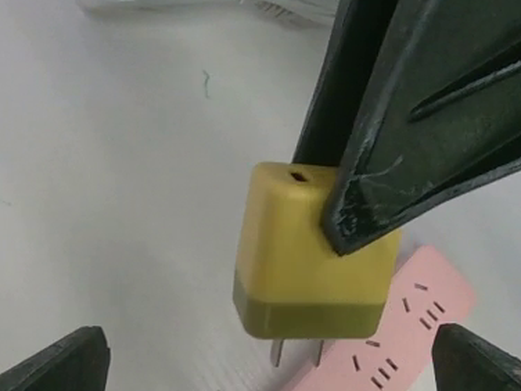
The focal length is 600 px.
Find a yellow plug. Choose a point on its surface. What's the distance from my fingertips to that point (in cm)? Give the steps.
Where the fingertips would meet: at (270, 339), depth ≈ 14.9 cm
Yellow plug: at (311, 255), depth ≈ 15.6 cm
Forward = object depth - fingertip depth = 15.6 - 14.9 = 0.7 cm
Right of the fingertips ≈ 1.0 cm
Down from the fingertips ≈ -2.1 cm
Total distance = √(forward² + right² + down²) = √(0.7² + 1.0² + (-2.1)²) = 2.4 cm
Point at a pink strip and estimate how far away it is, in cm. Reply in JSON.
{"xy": [402, 332], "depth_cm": 30.6}
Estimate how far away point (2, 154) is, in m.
0.30
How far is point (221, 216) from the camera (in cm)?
32.3
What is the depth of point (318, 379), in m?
0.29
